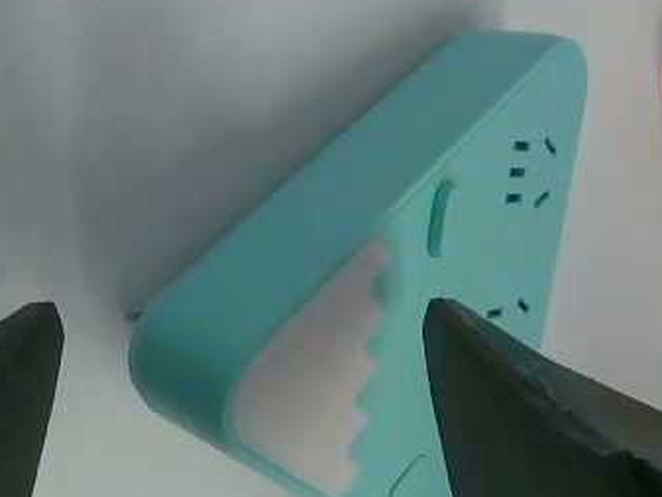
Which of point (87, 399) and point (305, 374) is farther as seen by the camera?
point (87, 399)

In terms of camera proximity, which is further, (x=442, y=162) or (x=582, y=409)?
(x=442, y=162)

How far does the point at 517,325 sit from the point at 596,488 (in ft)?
0.408

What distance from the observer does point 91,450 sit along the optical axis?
0.175 metres

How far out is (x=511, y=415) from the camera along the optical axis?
10.6 centimetres

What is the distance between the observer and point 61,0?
146 millimetres

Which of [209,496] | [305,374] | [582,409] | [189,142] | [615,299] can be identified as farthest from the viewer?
[615,299]

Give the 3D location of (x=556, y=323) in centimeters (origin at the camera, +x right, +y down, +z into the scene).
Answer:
(7.5, 2.5, 26.6)

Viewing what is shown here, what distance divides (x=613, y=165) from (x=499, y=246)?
0.315 feet

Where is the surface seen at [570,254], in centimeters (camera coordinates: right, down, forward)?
(7.8, 0.2, 26.1)

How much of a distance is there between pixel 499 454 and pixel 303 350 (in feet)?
0.155

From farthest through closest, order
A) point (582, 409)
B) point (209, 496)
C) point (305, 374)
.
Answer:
point (209, 496)
point (305, 374)
point (582, 409)

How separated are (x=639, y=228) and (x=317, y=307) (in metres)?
0.174

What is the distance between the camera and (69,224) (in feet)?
0.519

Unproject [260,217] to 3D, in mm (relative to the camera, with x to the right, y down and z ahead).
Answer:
(-16, -7, 166)

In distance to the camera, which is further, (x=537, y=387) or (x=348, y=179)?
(x=348, y=179)

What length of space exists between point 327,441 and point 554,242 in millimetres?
87

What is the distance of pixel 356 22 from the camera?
18.9 cm

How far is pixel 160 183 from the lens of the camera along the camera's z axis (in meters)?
0.168

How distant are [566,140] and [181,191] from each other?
0.319ft

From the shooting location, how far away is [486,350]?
0.119 metres

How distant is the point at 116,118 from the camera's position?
0.521 ft

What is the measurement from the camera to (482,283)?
0.188m
